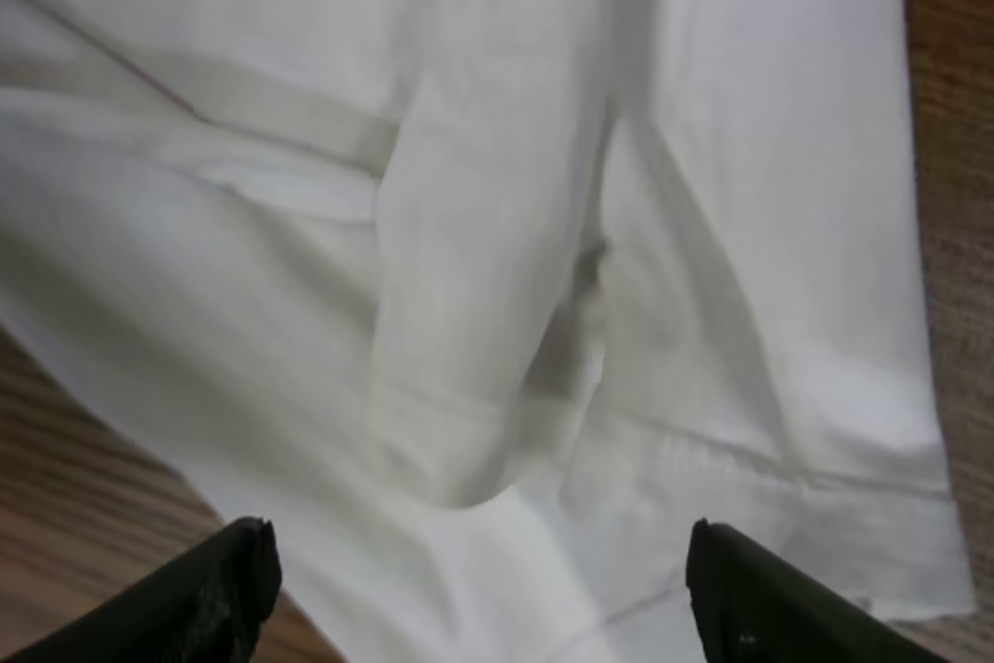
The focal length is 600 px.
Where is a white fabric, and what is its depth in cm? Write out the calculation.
Pixel: (457, 260)
Opposite edges: (11, 331), (924, 331)
Apparent size = 924 - 11 = 913 px
Physical size ≈ 25.3 cm
Depth = focal length * physical size / apparent size = 600 * 25.3 / 913 = 16.6 cm
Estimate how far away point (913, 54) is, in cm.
12.3
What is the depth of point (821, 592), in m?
0.07
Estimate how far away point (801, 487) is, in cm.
15.2
